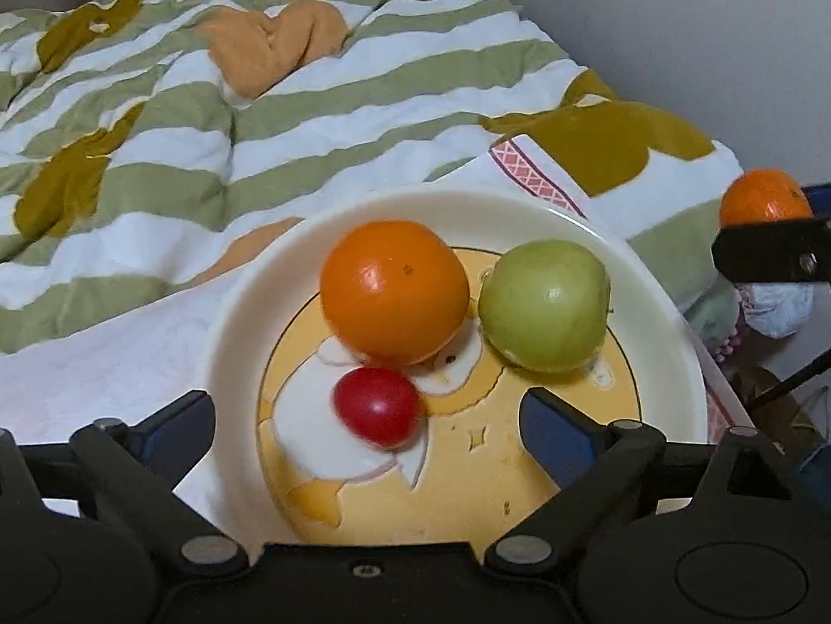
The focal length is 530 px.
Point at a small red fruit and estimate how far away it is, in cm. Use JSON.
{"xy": [376, 407], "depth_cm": 19.1}
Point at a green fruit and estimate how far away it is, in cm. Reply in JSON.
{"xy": [544, 304], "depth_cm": 18.9}
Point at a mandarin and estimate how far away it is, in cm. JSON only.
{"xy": [764, 196], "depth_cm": 12.8}
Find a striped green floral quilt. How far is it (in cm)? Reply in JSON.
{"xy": [152, 136], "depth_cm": 55.4}
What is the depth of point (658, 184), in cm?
40.8
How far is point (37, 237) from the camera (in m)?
0.536
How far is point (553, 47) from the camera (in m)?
0.671
